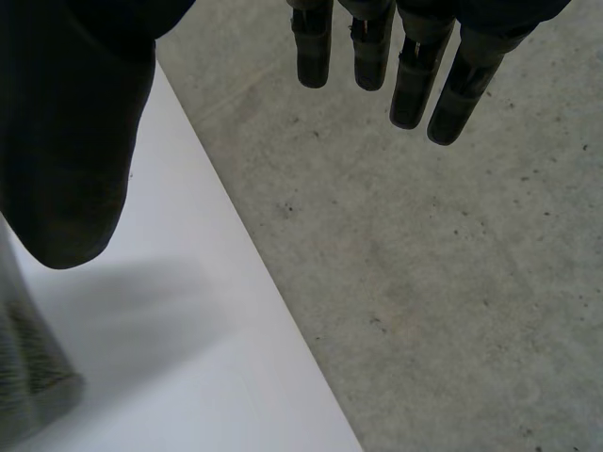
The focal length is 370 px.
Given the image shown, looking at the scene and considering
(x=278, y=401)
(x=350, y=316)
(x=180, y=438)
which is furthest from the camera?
(x=350, y=316)

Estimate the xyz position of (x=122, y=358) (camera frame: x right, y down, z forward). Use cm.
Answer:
(-12.3, 9.5, 25.8)

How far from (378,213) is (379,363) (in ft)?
0.693

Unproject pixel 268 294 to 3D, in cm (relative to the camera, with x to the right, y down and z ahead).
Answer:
(-4.2, 10.0, 51.9)

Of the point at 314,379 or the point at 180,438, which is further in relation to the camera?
the point at 314,379

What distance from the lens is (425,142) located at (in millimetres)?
508

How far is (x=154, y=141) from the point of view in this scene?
469 mm

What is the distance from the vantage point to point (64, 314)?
9.36 inches

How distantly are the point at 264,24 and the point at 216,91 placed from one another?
12.8cm

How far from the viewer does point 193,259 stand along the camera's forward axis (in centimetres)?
40.1

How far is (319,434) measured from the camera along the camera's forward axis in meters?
0.441

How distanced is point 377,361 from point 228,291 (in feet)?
0.796

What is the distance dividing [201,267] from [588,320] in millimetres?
470

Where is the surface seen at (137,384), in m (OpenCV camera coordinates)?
(-0.113, 0.113, 0.258)

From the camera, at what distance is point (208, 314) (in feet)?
1.223

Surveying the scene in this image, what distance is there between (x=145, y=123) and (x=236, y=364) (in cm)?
31.7

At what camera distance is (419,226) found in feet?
1.668

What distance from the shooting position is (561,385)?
458mm

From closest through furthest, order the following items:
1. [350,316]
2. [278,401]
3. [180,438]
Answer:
[180,438] < [278,401] < [350,316]

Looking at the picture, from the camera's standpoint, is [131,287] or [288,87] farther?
[288,87]

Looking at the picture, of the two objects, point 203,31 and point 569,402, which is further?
point 203,31

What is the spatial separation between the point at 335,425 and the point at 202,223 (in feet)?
1.047

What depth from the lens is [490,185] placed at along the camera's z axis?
484mm
